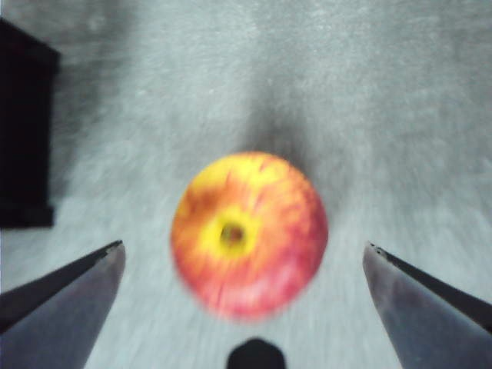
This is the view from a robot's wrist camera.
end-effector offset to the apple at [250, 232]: Left: 0.1 centimeters, up: 0.2 centimeters, forward: 1.0 centimeters
